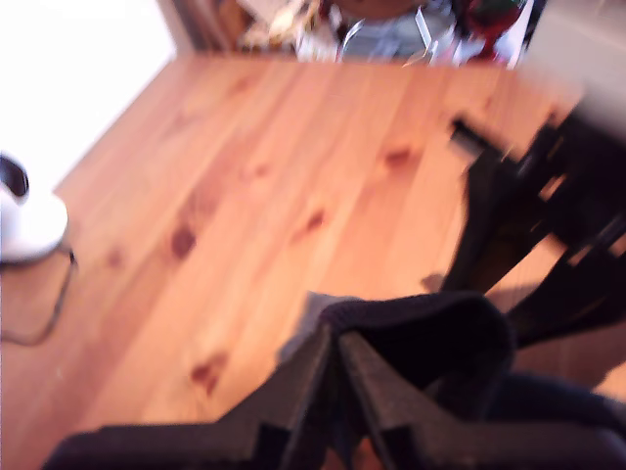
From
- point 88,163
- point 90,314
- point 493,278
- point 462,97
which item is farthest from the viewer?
point 88,163

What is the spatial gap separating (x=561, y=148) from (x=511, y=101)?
0.302m

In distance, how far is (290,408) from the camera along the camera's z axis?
84 mm

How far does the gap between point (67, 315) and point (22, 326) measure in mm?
46

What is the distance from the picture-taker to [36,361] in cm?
39.4

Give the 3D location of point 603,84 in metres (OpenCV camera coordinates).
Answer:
(0.079, -0.045, 0.126)

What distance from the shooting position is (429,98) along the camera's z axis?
491mm

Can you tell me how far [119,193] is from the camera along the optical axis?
508mm

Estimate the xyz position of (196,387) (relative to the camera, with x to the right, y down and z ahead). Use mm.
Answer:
(-100, 112, 348)

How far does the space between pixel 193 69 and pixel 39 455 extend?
51.1cm

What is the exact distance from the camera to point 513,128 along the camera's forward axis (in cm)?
43.8

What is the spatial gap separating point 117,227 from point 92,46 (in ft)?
0.819

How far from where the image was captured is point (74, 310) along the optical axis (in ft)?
1.379

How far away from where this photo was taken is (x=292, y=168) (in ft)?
1.545

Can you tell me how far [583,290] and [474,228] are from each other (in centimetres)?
5.6

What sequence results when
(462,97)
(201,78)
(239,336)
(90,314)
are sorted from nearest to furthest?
1. (239,336)
2. (90,314)
3. (462,97)
4. (201,78)

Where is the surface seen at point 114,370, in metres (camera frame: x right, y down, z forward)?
(-0.175, 0.106, 0.372)

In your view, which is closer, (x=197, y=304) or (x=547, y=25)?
(x=547, y=25)

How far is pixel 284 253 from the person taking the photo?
40.7 cm

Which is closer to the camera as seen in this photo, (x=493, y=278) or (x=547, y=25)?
(x=547, y=25)

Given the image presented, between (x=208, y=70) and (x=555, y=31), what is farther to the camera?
(x=208, y=70)

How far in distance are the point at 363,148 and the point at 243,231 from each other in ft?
0.505

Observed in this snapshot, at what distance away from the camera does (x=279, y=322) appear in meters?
0.366
